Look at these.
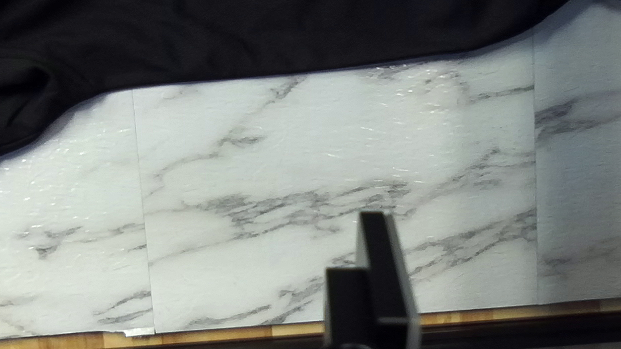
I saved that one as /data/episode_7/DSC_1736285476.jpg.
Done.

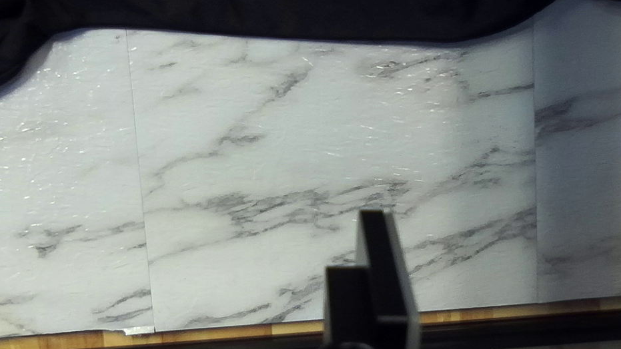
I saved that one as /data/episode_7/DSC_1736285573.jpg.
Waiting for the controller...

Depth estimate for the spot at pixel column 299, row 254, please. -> ~0.552 meters.
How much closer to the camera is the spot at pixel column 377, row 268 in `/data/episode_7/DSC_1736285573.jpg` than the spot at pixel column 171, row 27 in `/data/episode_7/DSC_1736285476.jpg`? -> 0.411 meters.
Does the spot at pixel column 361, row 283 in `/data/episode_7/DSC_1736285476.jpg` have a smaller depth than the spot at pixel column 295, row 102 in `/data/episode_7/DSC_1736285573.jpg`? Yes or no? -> Yes.
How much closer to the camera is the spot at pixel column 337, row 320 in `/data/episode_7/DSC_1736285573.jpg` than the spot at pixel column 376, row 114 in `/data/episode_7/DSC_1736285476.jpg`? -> 0.432 meters.
